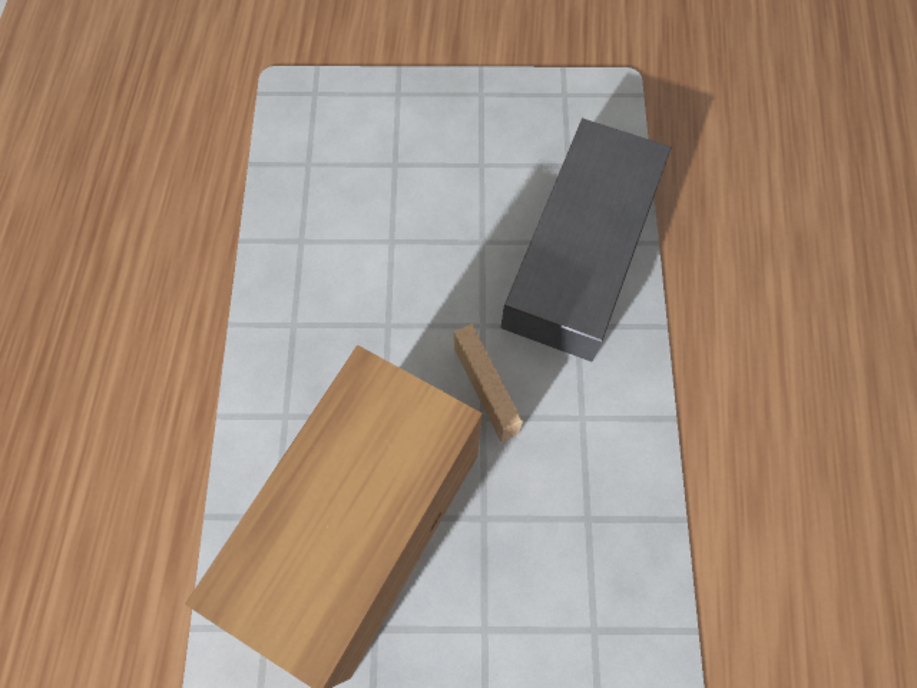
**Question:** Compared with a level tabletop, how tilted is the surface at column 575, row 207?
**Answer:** 0°.

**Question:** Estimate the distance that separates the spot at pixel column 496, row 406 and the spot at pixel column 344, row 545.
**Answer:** 119 mm.

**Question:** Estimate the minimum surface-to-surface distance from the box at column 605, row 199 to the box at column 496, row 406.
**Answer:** 19 mm.

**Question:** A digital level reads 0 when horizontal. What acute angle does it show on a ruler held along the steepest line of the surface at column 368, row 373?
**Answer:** 0°.

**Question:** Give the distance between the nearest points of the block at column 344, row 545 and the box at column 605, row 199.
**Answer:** 73 mm.

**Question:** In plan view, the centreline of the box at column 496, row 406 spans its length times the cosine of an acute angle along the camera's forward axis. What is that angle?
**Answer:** 25°.

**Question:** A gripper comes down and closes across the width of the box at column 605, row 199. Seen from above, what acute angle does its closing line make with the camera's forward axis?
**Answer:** 68°.

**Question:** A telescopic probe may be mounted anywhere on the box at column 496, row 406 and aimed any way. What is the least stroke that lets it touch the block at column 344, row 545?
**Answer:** 15 mm.

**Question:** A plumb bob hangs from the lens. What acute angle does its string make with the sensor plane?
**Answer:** 69°.

